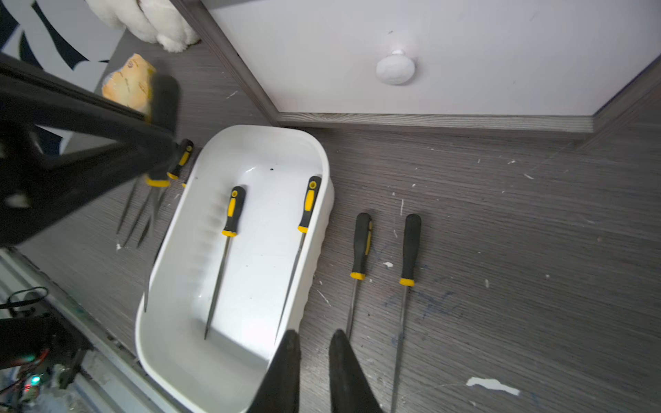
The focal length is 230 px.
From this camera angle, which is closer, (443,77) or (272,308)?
(443,77)

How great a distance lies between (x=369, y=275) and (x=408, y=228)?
0.056 m

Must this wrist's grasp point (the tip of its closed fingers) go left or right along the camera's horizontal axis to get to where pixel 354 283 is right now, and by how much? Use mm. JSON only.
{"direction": "right", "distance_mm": 34}

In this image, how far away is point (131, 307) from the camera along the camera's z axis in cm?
33.0

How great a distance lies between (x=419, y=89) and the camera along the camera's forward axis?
0.632 feet

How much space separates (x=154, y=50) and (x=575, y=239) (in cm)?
71.9

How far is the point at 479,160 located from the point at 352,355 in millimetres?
220

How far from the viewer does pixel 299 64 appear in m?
0.200

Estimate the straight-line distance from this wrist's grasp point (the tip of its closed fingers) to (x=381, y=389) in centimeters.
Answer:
3.7

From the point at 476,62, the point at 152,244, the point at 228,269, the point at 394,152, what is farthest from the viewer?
the point at 152,244

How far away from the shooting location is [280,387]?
0.213 ft

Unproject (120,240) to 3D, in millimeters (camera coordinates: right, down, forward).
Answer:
(-320, 48, 375)

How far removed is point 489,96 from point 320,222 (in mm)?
165

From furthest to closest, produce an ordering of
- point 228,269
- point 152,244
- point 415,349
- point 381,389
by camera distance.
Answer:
point 152,244 → point 228,269 → point 415,349 → point 381,389

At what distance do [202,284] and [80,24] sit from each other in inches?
26.70

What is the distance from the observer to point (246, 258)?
278 millimetres

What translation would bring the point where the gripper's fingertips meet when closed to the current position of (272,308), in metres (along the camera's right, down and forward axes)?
(-0.050, 0.050, 0.154)

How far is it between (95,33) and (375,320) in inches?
33.04

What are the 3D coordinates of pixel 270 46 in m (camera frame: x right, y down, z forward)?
(-0.039, -0.123, 0.188)

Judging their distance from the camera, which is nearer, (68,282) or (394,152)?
(394,152)

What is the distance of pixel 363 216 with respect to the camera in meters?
0.230

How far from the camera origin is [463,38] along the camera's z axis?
0.472 ft

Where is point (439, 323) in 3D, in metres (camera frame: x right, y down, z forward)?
(0.104, 0.092, 0.198)

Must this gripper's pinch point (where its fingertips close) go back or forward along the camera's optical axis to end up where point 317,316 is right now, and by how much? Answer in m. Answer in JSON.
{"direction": "forward", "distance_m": 0.139}

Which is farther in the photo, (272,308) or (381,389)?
(272,308)

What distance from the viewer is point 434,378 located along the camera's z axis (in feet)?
0.624

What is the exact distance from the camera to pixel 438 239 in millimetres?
214
